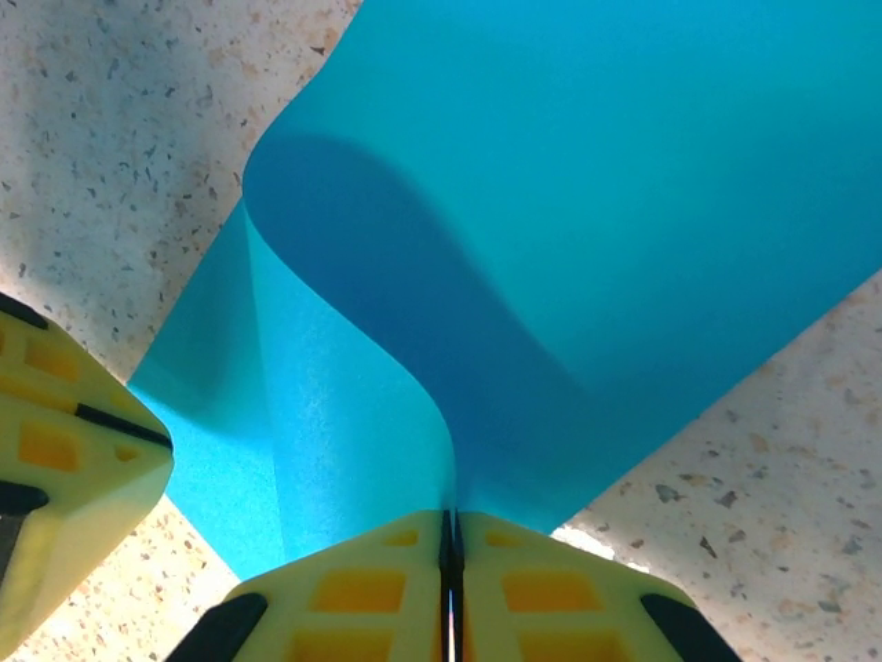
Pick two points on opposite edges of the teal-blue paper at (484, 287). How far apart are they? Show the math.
Real size ≈ 13.1 cm
Opposite edges: (188, 287), (852, 287)
Size in pixels = 852 − 188 = 664 px
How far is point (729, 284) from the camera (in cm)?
8.8
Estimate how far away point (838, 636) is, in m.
0.093
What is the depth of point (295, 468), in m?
0.121
